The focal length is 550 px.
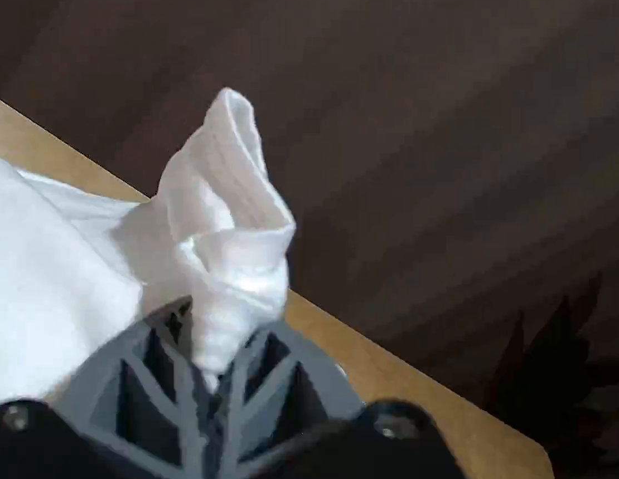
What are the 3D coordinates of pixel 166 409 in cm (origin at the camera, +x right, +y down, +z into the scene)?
(-2.3, 2.9, 9.1)

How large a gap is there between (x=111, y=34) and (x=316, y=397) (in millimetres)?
790

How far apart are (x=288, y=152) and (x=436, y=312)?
1.784ft

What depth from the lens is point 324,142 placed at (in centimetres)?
90.2

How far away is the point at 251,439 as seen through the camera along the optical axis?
8.9 centimetres

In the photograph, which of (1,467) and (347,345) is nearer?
(1,467)

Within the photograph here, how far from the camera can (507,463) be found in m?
0.497

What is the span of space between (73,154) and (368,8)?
0.564 meters

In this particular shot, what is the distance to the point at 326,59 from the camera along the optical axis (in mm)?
787

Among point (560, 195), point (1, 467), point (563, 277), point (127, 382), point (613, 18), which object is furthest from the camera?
point (563, 277)

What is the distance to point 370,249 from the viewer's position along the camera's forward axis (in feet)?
3.585

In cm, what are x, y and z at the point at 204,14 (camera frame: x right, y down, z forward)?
(-14.3, -31.9, 72.9)

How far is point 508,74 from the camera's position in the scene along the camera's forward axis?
81.1cm

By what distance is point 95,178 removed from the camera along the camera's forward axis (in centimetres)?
28.8

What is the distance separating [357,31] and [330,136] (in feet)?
0.625

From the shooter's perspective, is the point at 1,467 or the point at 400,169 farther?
the point at 400,169

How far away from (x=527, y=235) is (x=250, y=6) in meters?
0.678

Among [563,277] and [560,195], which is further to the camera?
[563,277]

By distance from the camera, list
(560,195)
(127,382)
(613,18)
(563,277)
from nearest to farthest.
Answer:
1. (127,382)
2. (613,18)
3. (560,195)
4. (563,277)

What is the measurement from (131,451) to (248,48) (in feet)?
2.497

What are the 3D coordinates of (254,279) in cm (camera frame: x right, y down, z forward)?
(-1.2, 0.9, 12.1)

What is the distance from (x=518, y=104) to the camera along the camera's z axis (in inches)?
33.57

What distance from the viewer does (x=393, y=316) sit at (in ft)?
4.110
